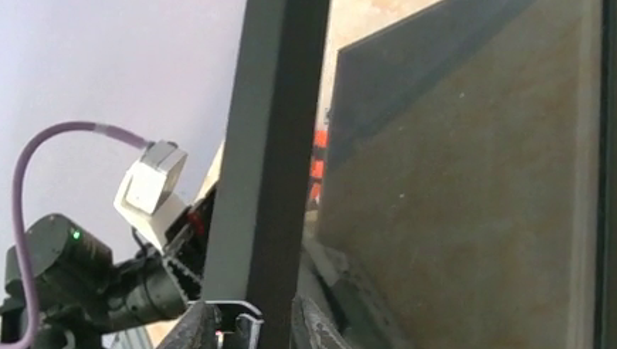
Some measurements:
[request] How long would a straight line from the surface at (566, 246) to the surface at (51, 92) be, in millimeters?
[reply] ~685 mm.
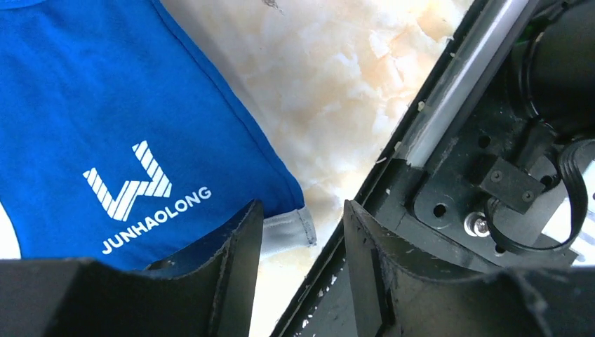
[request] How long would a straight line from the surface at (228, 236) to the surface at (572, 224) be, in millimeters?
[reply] ~155 mm.
